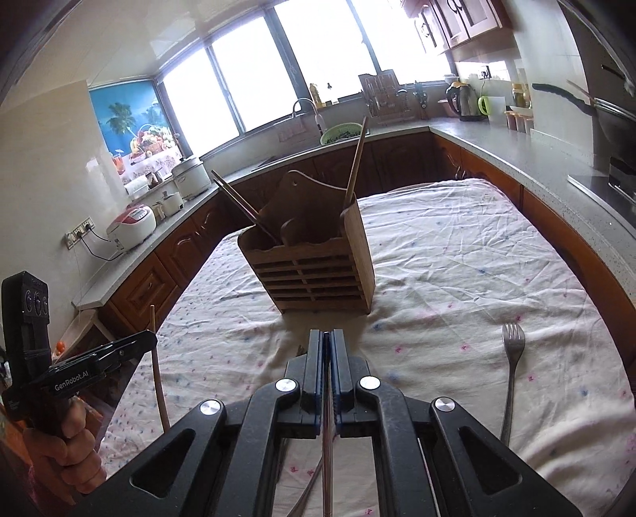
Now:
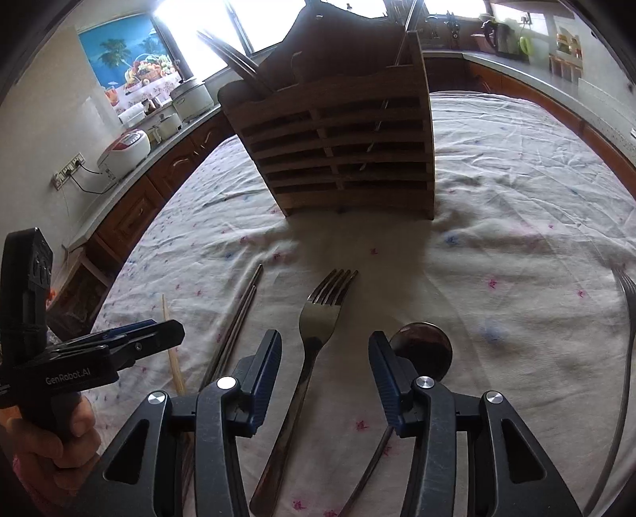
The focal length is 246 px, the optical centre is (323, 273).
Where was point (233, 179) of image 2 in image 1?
[241, 279]
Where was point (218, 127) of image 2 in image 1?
[216, 209]
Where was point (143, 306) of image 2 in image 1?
[183, 369]
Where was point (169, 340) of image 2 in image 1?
moved
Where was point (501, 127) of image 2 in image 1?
[438, 221]
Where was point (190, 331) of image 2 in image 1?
[225, 385]
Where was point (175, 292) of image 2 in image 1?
[210, 361]
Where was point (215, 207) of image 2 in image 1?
[230, 302]
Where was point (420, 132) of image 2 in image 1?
[352, 271]
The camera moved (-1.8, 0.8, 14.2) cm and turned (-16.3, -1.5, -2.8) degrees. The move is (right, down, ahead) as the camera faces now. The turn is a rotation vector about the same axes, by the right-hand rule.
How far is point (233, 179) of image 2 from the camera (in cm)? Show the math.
Match in image 1: (241, 279)
Lens distortion: too large to triangulate
Estimated depth ≈ 33.8 cm
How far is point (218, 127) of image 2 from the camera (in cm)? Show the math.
Match in image 1: (216, 209)
Lens distortion: too large to triangulate
Estimated depth ≈ 120.6 cm
